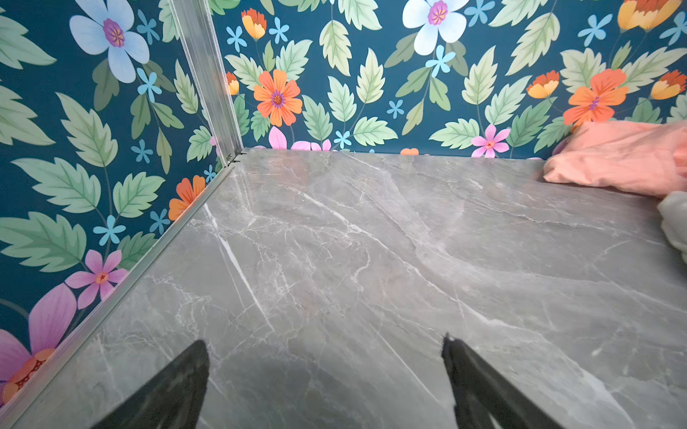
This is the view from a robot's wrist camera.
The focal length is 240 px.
Compared with the fingertips, the cloth @ x=599, y=166 sits off to the side by 34.2 cm to the right.
The axial distance from the jaws to the cloth @ x=599, y=166 is 23.0 cm.
